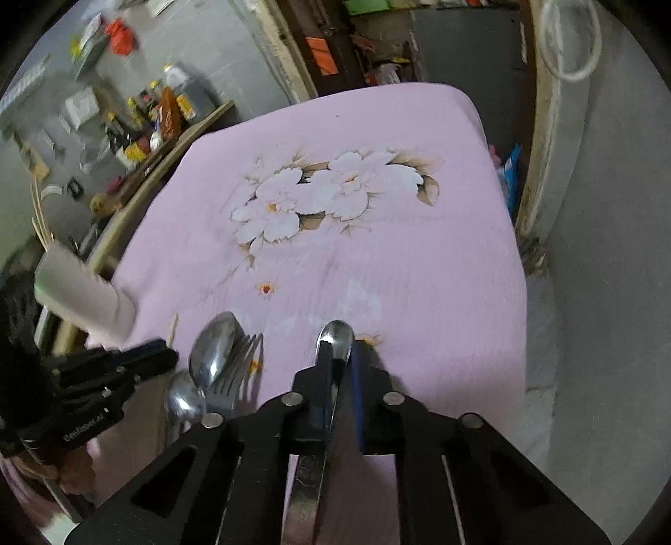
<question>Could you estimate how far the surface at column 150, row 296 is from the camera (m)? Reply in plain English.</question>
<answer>The camera sees the surface at column 150, row 296 at a depth of 0.219 metres.</answer>
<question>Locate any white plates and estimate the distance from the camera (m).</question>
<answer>The camera can't see the white plates from here.</answer>
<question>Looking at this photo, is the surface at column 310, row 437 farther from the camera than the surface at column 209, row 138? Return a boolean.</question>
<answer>False</answer>
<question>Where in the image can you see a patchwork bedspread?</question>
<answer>I can't tell, because I don't see any patchwork bedspread.</answer>
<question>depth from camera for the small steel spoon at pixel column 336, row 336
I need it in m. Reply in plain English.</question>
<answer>From the viewpoint of this photo, the small steel spoon at pixel column 336, row 336 is 0.126 metres away.</answer>
